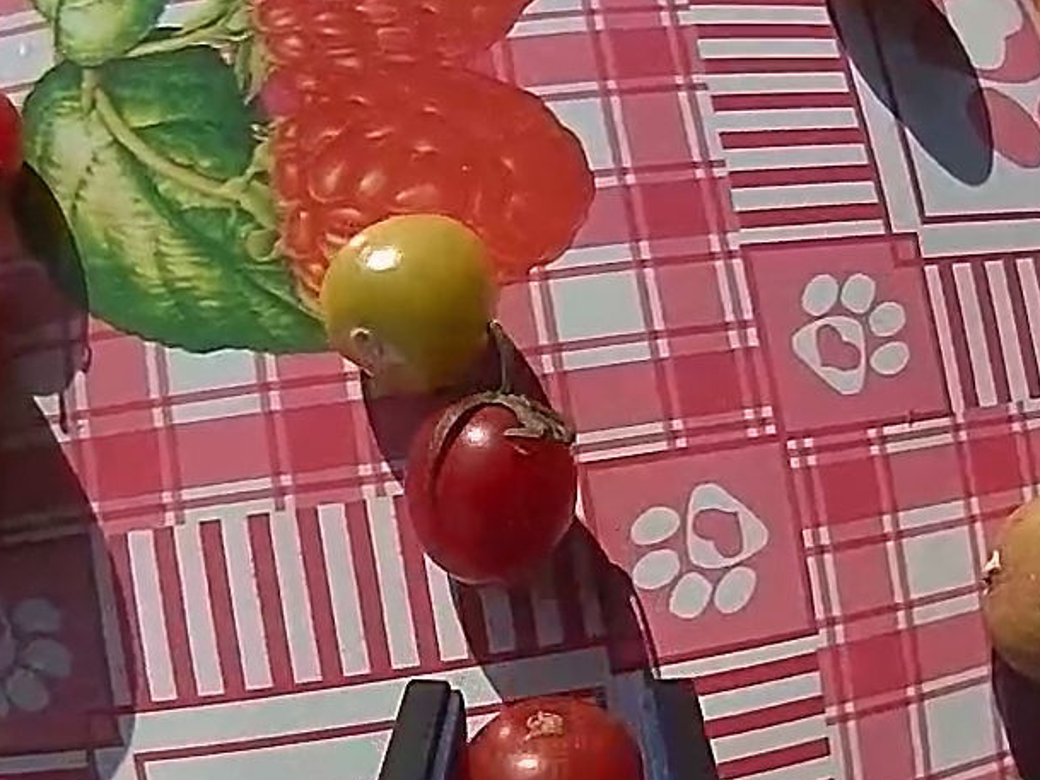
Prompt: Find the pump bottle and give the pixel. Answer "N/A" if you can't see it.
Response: N/A

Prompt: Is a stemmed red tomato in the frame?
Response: Yes.

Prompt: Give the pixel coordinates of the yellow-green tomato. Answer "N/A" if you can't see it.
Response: (407,297)

